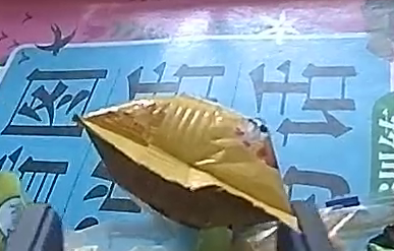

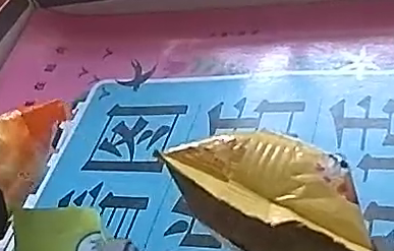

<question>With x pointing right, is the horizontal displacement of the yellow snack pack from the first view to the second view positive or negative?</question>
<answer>Positive</answer>
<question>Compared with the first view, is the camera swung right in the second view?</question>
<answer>No</answer>
